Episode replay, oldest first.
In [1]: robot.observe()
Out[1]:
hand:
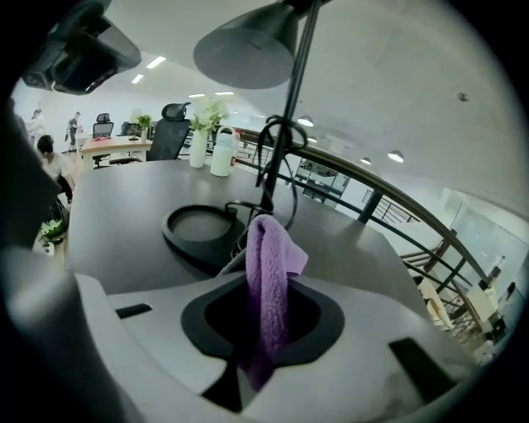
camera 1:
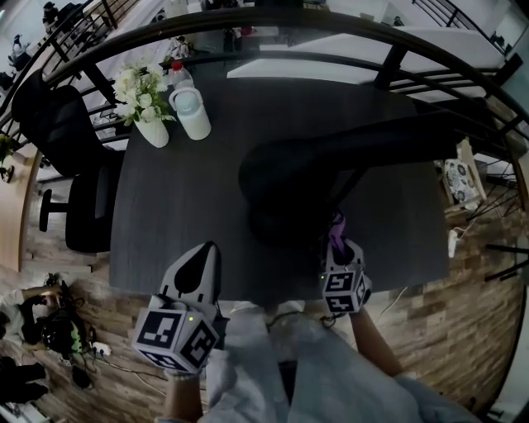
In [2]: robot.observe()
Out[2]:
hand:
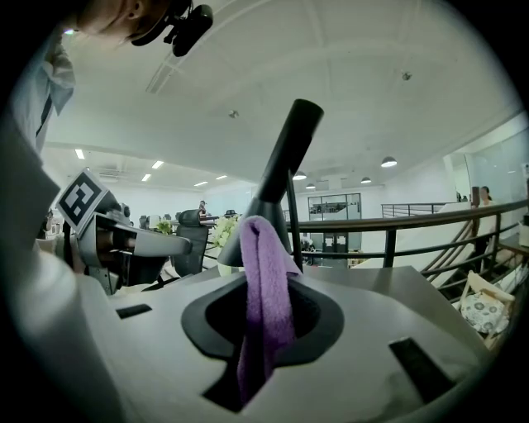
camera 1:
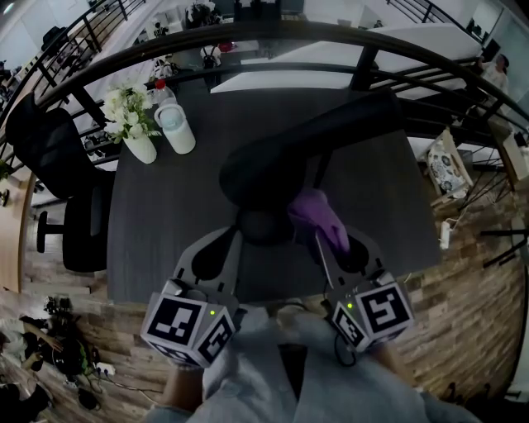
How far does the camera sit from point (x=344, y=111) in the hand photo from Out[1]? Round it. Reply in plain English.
Roughly 304 cm from the viewpoint.

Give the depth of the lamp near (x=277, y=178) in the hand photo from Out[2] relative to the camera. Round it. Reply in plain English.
I'd estimate 17 cm.

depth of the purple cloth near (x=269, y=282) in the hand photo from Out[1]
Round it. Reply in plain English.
It's about 7 cm away.

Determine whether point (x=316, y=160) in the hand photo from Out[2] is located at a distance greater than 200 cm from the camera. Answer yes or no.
yes

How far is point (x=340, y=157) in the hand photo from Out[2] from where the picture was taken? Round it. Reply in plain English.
430 cm.

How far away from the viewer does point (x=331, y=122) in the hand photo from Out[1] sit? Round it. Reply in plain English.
388 cm.

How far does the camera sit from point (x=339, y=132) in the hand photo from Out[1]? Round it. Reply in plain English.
Its depth is about 425 cm.

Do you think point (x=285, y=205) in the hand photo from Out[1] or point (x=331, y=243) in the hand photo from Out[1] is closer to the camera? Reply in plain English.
Point (x=331, y=243) in the hand photo from Out[1] is the nearer one.

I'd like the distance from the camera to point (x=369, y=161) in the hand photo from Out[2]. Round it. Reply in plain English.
I'd estimate 407 cm.

